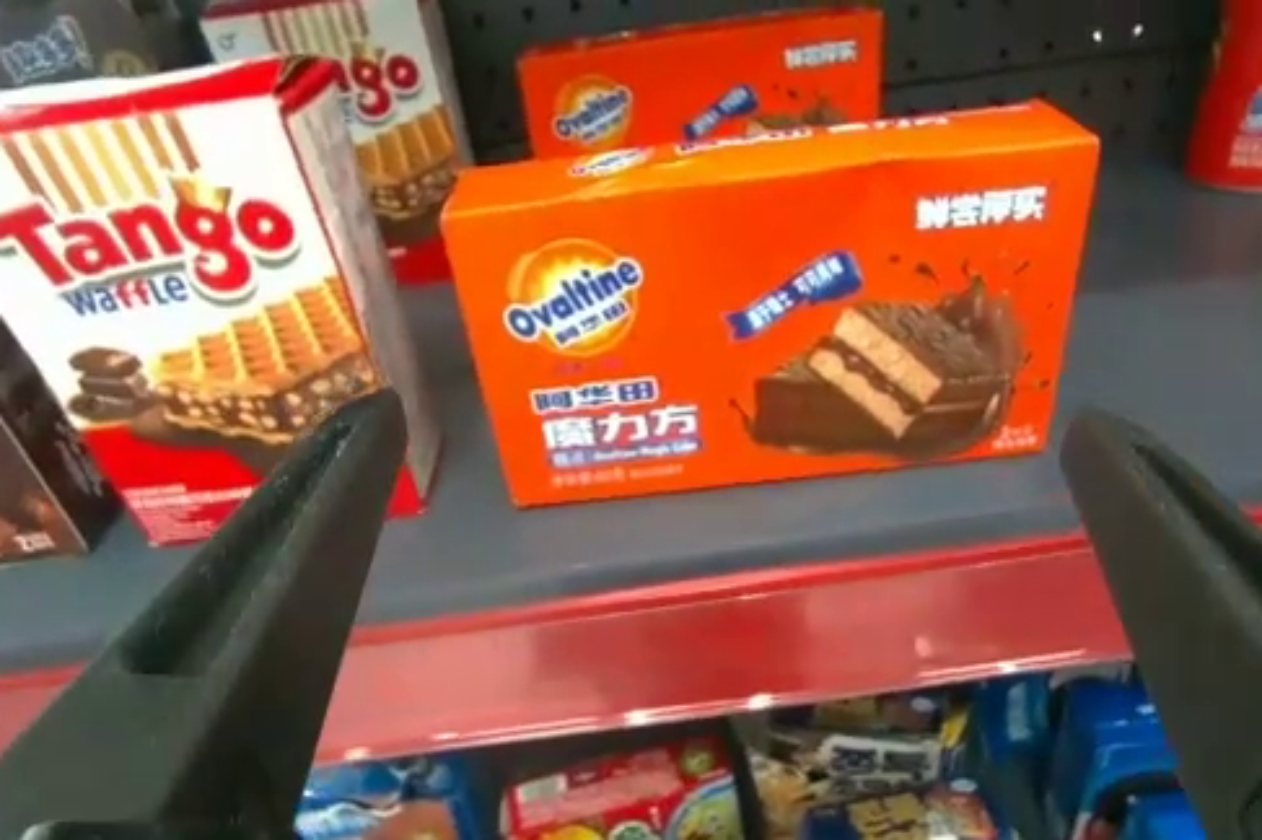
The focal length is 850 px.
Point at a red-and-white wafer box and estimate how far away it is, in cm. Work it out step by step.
Pixel: (161, 286)
Edges: (27, 350), (381, 257)
Size in the image = sqrt((381 - 27)^2 + (350 - 257)^2) = 366 px
Physical size ≈ 10.1 cm
Distance = focal length * physical size / size in the image = 850 * 10.1 / 366 = 23.5 cm
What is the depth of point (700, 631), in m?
0.247
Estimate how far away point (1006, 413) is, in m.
0.263
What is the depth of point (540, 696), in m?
0.253
